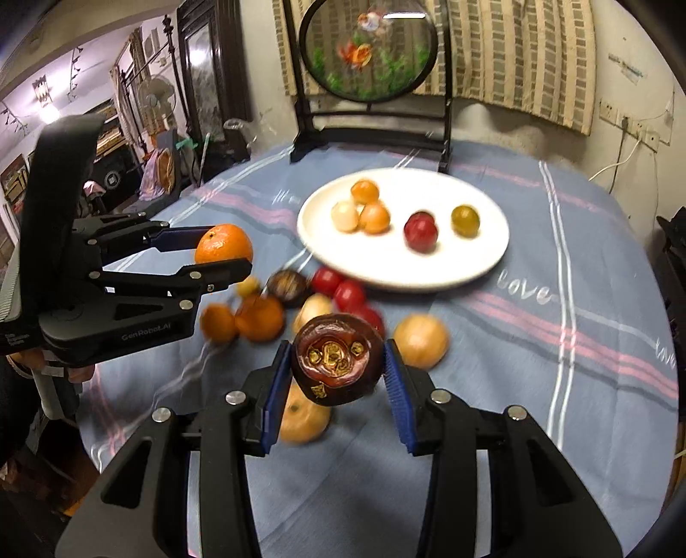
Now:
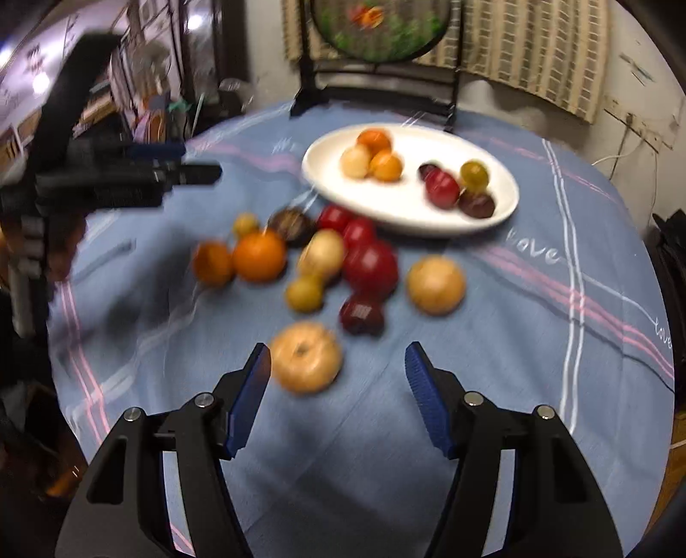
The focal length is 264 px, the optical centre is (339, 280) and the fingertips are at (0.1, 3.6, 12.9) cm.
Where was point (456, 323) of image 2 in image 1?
[440, 376]
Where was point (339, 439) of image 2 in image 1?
[329, 480]
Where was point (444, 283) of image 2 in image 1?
[428, 338]
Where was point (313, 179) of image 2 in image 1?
[306, 241]
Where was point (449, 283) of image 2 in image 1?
[433, 338]
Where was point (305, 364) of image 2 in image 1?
[298, 419]
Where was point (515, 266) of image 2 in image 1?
[504, 311]
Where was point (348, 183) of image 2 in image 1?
[341, 238]
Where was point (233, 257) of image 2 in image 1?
[236, 318]
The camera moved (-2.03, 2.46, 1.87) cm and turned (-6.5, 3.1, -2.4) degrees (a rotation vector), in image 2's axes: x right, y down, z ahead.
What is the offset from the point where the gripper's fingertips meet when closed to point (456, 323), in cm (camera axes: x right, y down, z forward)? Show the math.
Match in image 1: (440, 376)
Lens distortion: significant, but it mostly cancels in the depth
With the camera's turn undone = (440, 376) rotated by (6.5, -3.1, 2.4) degrees = (418, 345)
Disparity in x = 418 - 456 = -38 px
Pixels from centre = 418 - 339 = 79 px
Depth = (focal length × move right - pixels from centre × move ahead) / disparity = (264 × (-2.03) - 79 × 1.87) / (-38) = (-535.92 - 147.73) / (-38) = -683.65 / (-38) = 18.0 cm
Right of the camera ≈ 8.7 cm
Down from the camera ≈ 3.2 cm
From the fingertips = (right, down, depth) - fingertips = (8.7, 3.2, 18.0) - (0.1, 3.6, 12.9) = (8.6, -0.4, 5.1) cm
If I closed now, would that point be between the fingertips? no
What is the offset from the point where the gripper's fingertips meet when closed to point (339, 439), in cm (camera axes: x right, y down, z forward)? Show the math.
Match in image 1: (329, 480)
Lens distortion: too large to triangulate
Estimated depth ≈ 13.4 cm
Right of the camera ≈ 0.0 cm
Down from the camera ≈ 9.3 cm
From the fingertips = (right, down, depth) - fingertips = (0.0, 9.3, 13.4) - (0.1, 3.6, 12.9) = (-0.1, 5.7, 0.5) cm
If I closed now, would that point be between the fingertips? no
